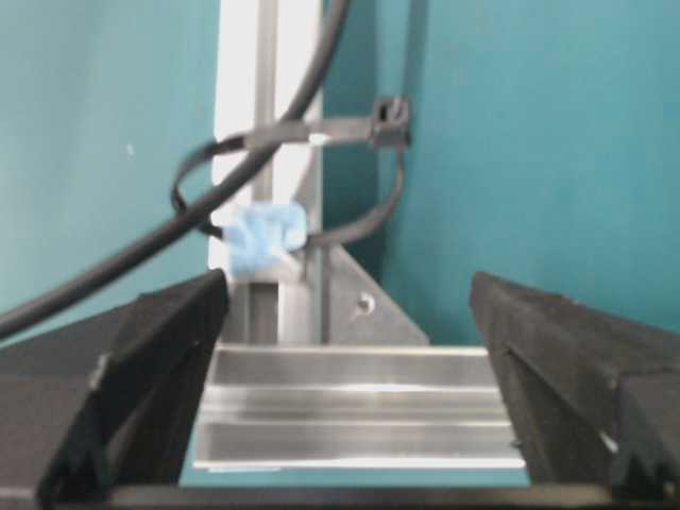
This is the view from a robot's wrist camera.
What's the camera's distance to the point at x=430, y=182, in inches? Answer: about 8.8 in
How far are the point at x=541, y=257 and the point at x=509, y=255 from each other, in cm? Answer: about 1.0 cm
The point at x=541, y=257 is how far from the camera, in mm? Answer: about 220 mm
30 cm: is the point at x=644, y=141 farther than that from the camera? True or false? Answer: false
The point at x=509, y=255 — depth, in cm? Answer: about 21.9 cm
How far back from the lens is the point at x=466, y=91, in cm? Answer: about 23.4 cm
